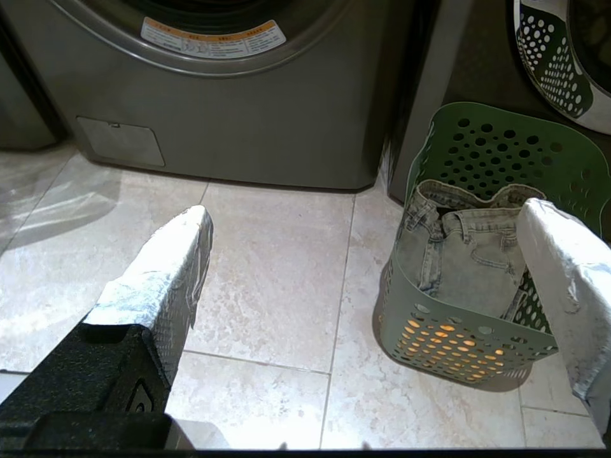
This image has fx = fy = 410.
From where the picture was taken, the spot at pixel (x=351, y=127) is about 80.5 cm away.
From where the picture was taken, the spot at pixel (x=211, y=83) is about 75.3 cm away.
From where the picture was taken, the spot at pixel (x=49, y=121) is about 97.9 cm away.
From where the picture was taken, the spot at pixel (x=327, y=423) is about 68.9 cm away.
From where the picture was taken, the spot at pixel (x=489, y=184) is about 77.7 cm away.
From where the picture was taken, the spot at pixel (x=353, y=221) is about 93.2 cm away.
